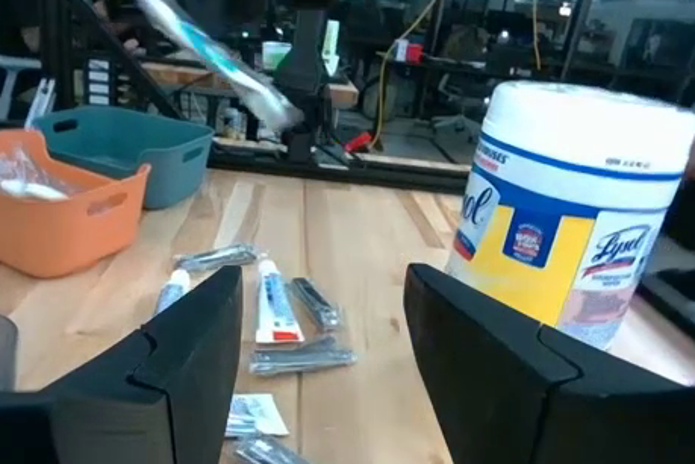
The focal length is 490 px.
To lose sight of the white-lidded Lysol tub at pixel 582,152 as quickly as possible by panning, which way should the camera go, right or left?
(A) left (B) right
A
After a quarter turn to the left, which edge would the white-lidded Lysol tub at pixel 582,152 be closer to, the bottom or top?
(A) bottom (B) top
B
